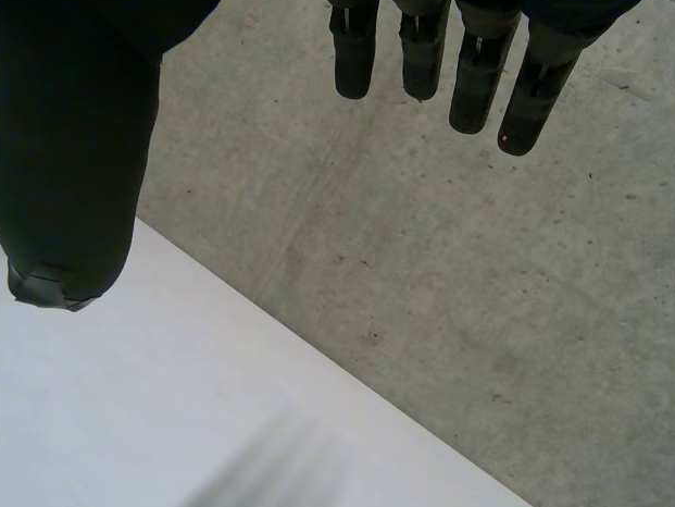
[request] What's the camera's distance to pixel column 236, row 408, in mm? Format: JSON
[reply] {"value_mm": 464}
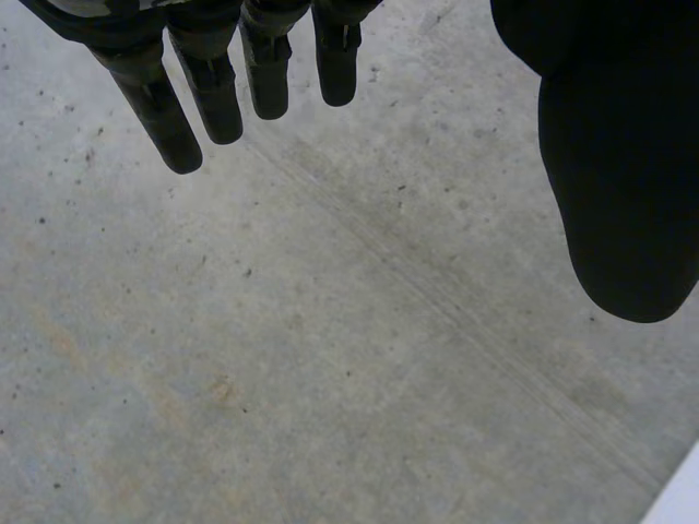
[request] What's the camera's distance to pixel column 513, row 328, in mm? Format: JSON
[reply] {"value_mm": 490}
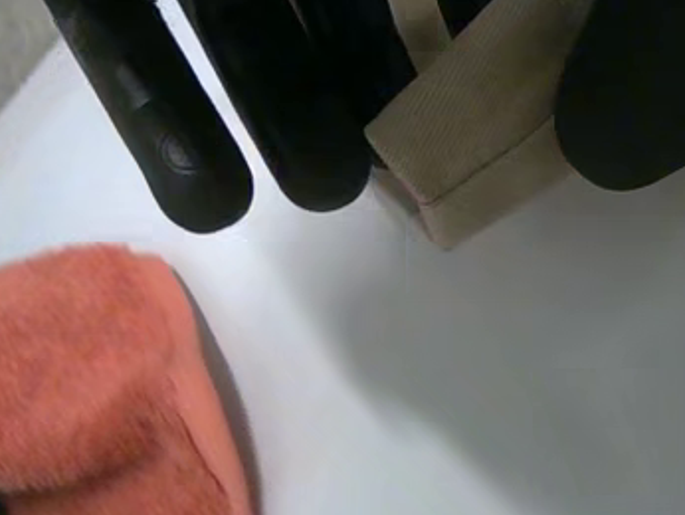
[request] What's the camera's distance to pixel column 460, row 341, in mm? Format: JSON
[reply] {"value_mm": 156}
